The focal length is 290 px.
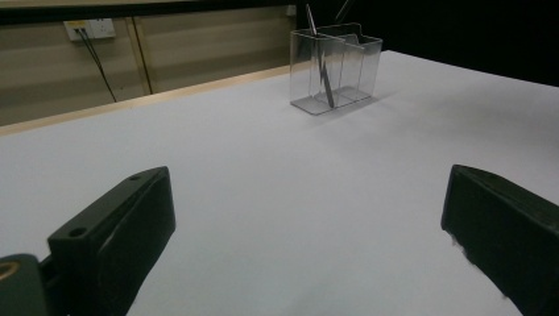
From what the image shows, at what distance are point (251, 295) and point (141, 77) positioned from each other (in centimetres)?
145.7

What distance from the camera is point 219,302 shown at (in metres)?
0.174

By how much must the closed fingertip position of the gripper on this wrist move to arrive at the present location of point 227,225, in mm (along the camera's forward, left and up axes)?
(112, 51, -46)

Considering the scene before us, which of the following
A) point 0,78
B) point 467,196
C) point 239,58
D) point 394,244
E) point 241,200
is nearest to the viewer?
point 467,196

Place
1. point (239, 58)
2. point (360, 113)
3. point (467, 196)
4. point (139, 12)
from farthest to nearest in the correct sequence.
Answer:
point (239, 58) > point (139, 12) > point (360, 113) > point (467, 196)

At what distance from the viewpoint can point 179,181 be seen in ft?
0.895

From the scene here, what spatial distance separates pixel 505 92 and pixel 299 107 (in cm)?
34.8

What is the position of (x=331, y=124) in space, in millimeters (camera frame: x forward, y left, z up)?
(371, -67, 44)

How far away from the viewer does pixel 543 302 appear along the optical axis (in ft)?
0.197

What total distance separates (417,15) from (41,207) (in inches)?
43.23

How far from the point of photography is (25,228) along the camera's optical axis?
0.729 feet

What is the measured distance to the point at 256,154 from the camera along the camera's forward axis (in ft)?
1.020

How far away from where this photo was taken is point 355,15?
3.886 feet

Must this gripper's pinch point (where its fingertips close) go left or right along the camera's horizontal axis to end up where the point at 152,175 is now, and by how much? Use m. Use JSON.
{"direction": "left", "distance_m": 0.047}

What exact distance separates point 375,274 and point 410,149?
180mm

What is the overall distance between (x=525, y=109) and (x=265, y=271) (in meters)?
0.448

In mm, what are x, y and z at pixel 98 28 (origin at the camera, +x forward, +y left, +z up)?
(1191, 763, 547)

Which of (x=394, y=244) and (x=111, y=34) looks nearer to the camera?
(x=394, y=244)

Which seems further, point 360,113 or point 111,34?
point 111,34

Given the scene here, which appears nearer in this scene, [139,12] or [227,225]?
[227,225]

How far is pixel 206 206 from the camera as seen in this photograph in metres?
0.244

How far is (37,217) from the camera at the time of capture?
0.761 feet

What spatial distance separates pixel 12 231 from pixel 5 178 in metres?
0.087

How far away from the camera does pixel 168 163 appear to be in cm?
29.6

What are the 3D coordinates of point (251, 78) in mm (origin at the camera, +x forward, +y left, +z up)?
(589, 59, 165)

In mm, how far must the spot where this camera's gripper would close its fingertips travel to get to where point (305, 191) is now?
149

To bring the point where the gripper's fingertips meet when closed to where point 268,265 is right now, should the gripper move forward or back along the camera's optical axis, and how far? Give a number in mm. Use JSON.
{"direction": "forward", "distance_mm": 83}
